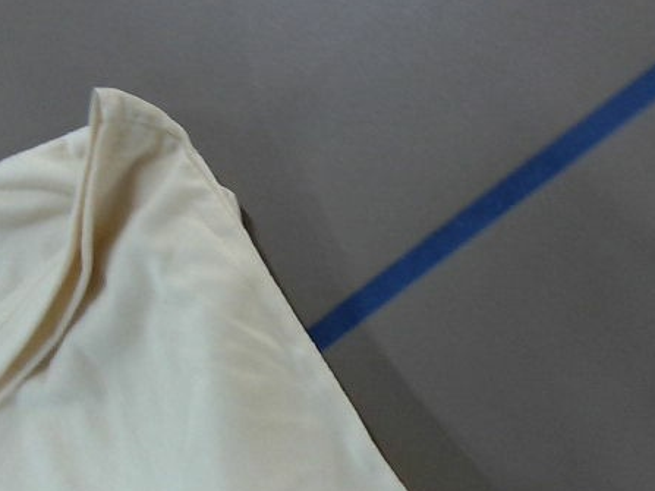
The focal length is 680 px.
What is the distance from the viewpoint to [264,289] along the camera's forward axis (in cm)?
24.1

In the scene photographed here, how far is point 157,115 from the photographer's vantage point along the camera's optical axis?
0.820ft

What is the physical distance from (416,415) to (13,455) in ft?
0.51

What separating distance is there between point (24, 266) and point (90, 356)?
1.86 inches

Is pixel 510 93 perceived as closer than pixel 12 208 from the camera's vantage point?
Yes

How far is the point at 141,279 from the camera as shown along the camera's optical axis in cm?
24.4

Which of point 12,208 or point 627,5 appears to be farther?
point 12,208

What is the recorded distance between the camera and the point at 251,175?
0.25 meters

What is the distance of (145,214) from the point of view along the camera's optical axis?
245mm

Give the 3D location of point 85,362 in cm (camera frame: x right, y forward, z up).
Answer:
(-9.0, 25.4, -4.3)

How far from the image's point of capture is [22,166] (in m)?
0.27

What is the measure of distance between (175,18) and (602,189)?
0.17 m

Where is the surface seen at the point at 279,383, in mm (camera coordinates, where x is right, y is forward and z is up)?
(-17, 240, -48)

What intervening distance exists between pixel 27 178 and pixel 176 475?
0.423ft

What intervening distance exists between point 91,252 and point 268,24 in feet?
0.35

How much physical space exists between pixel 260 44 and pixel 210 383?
12.6cm

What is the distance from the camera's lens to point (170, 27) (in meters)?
0.26

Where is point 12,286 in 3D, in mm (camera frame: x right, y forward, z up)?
(-125, 269, -16)

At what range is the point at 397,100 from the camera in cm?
24.1

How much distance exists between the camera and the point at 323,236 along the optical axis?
0.809ft

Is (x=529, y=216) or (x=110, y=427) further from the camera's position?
(x=110, y=427)
